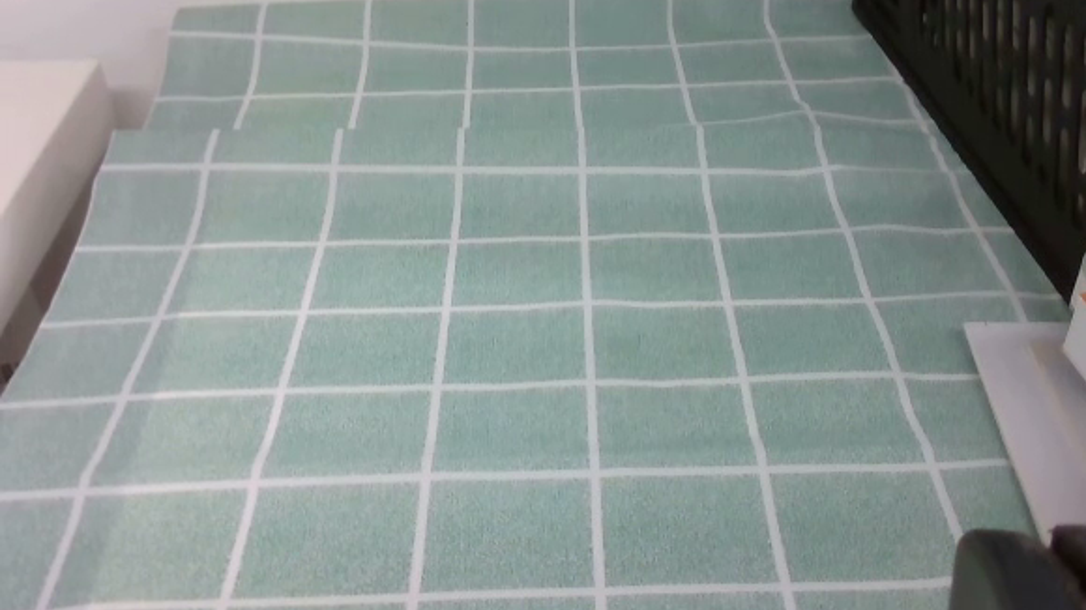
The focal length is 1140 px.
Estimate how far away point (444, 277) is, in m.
0.402
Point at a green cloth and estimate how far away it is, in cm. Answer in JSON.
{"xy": [564, 390], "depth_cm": 35.8}
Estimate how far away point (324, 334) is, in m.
0.380
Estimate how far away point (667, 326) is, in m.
0.381
